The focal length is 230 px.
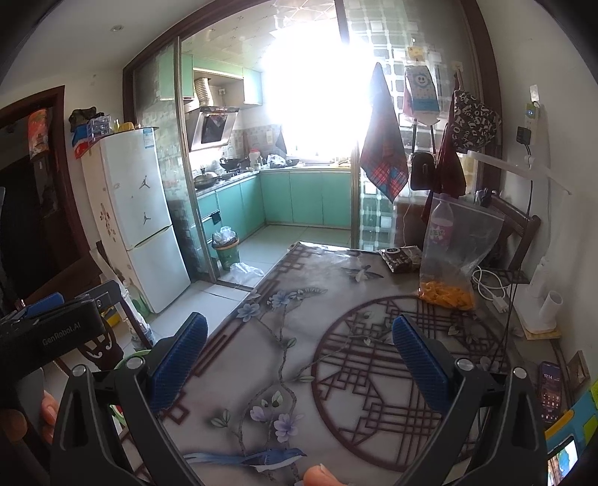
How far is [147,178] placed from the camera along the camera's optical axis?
4.544ft

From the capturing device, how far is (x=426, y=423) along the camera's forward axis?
252mm

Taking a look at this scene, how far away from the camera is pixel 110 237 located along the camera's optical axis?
4.471 feet

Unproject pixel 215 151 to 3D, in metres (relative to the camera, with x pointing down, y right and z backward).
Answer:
(-1.348, -1.124, -2.737)

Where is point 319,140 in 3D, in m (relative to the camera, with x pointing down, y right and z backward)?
(-1.545, 0.273, -2.906)

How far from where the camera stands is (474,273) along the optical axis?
58.4 centimetres

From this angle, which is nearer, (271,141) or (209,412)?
(209,412)

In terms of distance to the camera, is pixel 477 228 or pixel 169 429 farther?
pixel 477 228

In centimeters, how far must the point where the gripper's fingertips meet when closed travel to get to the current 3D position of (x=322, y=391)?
30.1

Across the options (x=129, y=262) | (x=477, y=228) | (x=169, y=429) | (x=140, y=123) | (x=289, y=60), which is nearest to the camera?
(x=169, y=429)

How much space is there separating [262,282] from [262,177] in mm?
2487

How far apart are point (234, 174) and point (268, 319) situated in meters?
2.371

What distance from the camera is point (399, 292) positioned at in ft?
1.854

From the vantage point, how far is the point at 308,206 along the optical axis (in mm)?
2868

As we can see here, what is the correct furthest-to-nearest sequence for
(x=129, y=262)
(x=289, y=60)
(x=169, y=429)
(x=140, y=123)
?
(x=289, y=60)
(x=140, y=123)
(x=129, y=262)
(x=169, y=429)

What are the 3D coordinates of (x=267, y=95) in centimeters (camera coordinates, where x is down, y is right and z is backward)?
(-233.7, -48.1, -284.8)

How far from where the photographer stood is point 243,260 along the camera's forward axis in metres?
2.327

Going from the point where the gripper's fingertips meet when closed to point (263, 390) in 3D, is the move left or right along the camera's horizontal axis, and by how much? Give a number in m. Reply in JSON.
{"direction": "left", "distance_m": 0.065}

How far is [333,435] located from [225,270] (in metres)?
2.043

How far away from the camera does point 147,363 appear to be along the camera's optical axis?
0.071 meters

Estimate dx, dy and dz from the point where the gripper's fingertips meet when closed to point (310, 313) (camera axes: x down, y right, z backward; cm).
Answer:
(10.8, 2.4, -40.5)

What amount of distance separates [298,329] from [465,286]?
0.420 metres

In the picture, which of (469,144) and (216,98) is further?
(216,98)

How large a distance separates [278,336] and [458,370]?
0.444 meters

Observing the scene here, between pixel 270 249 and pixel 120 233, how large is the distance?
1.571 metres

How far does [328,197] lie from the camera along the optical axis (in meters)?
2.712

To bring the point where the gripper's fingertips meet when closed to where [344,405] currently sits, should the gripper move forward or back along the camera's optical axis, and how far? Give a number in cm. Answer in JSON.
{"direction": "forward", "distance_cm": 18.8}
